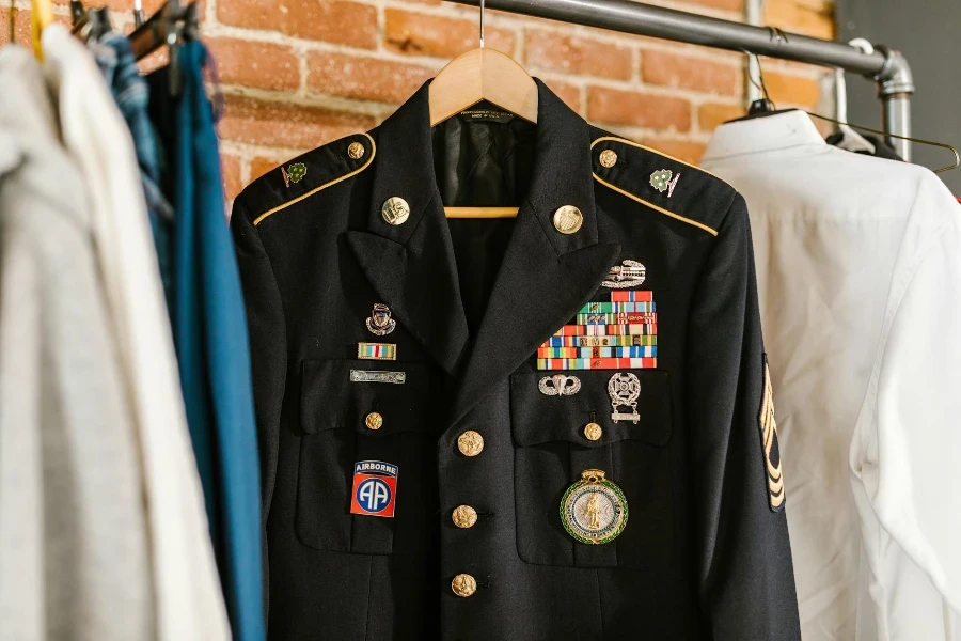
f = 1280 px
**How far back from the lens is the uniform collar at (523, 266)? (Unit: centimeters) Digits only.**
115.1

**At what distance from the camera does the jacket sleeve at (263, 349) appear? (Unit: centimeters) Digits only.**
112.4

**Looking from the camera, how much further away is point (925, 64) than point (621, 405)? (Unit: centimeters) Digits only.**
47.5

